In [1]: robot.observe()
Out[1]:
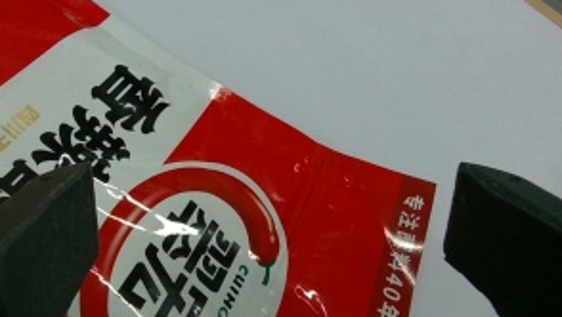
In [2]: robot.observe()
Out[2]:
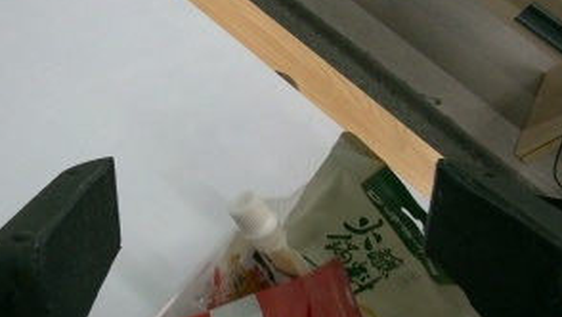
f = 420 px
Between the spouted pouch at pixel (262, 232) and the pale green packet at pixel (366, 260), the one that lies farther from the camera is the pale green packet.
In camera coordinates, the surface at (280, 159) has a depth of 40.8 centimeters.
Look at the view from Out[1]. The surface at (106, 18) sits 17.2 centimeters from the camera.
